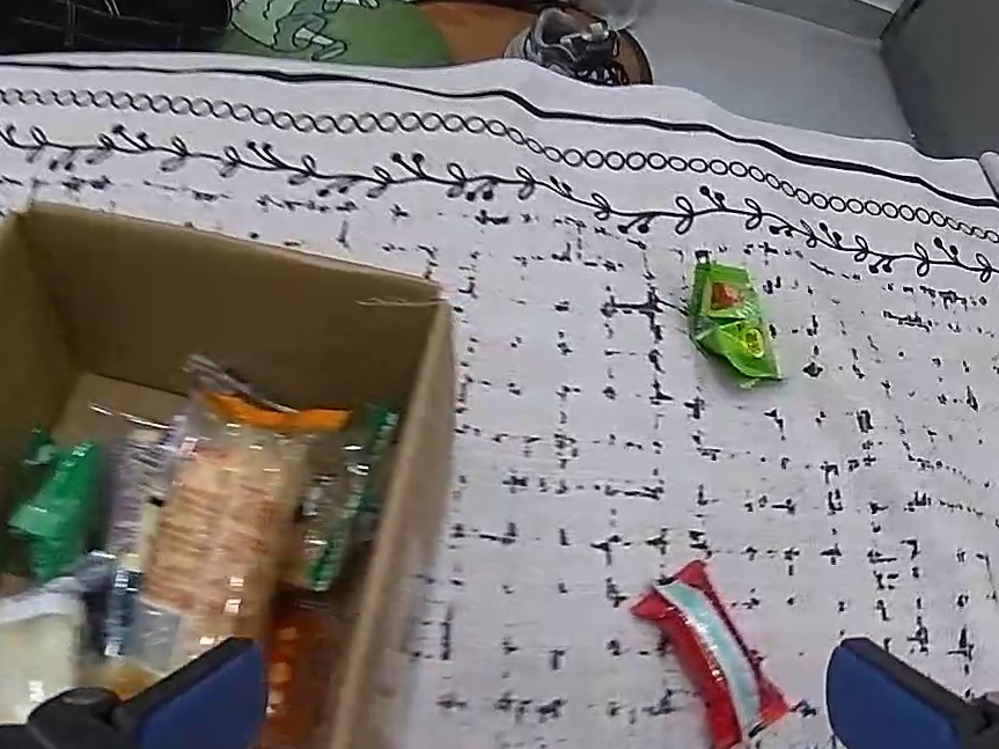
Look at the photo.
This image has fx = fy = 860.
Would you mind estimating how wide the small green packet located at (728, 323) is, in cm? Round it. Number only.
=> 3
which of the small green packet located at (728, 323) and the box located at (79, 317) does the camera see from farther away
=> small green packet
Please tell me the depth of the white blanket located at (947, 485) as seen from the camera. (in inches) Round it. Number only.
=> 14
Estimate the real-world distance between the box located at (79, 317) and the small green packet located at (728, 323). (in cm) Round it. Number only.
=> 26
